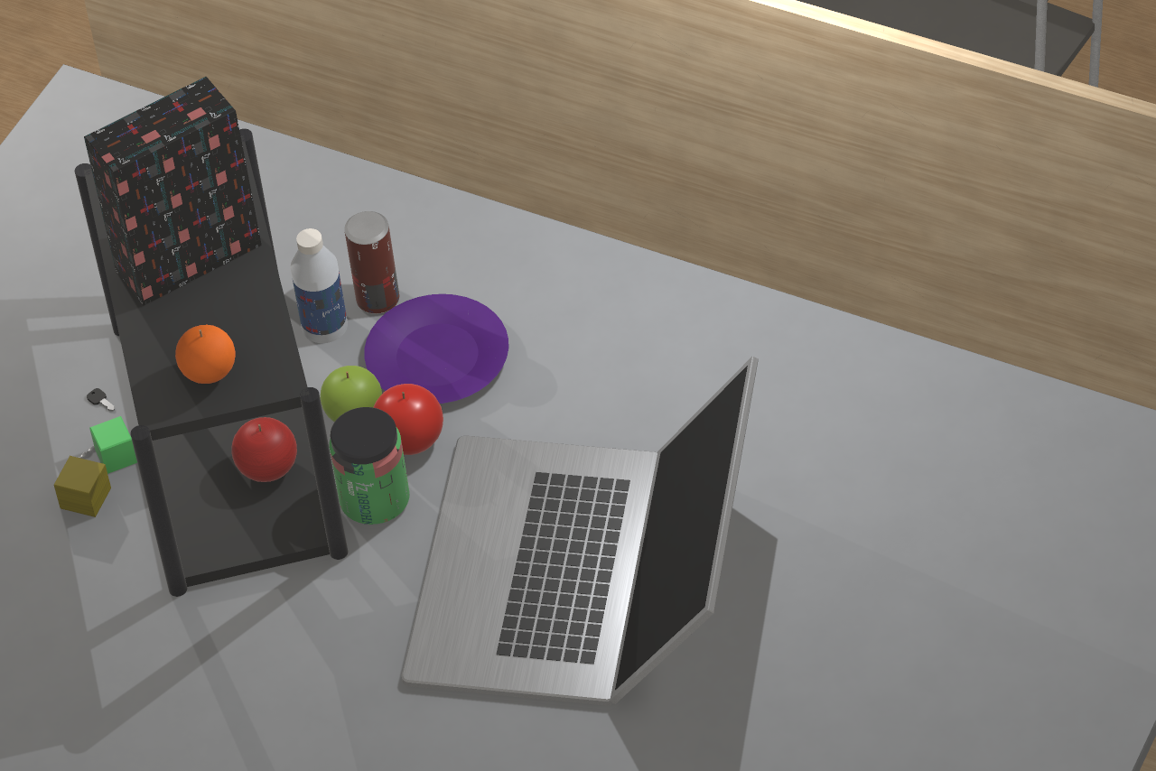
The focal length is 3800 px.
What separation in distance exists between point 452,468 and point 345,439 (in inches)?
6.44

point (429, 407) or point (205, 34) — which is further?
point (205, 34)

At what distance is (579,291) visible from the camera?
15.098 feet

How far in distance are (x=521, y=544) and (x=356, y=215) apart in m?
0.471

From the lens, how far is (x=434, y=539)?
4355mm

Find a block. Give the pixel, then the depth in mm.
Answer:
(113, 444), 4434 mm

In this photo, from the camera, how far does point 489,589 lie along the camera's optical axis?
14.117 ft

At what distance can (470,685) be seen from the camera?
421.8cm

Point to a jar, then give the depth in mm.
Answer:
(368, 466), 4307 mm

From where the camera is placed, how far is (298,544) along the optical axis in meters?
4.356

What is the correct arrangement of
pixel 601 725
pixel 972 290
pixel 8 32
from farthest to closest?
1. pixel 8 32
2. pixel 972 290
3. pixel 601 725

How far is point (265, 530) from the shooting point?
14.345 ft

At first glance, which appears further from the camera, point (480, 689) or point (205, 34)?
point (205, 34)

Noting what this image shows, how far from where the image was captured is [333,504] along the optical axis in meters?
4.285

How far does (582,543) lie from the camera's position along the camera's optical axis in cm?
433.5

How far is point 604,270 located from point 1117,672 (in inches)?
33.23

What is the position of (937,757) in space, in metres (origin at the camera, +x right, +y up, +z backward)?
(0.391, -0.405, -4.130)

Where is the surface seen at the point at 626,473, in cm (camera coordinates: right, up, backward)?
(5.6, -10.2, -439.9)

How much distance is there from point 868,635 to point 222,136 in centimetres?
90.5
